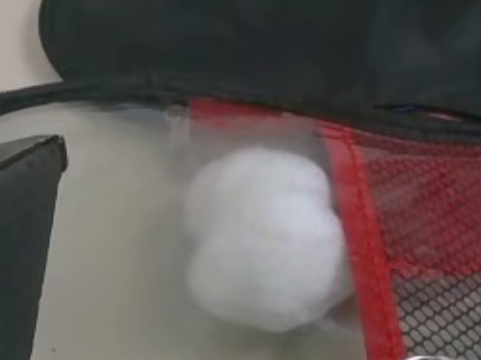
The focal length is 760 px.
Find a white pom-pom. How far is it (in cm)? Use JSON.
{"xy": [266, 269], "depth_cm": 22.6}
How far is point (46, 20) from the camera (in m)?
0.37
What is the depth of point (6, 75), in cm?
34.5
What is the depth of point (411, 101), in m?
0.32
